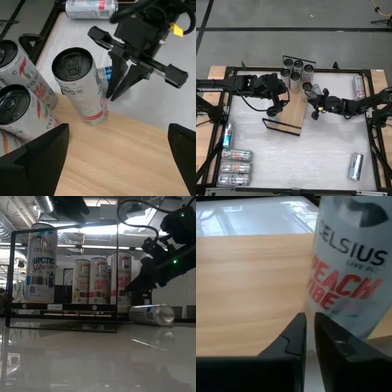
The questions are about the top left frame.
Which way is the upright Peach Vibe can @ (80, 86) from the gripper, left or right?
Left
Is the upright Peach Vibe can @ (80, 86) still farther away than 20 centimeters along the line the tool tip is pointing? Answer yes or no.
No
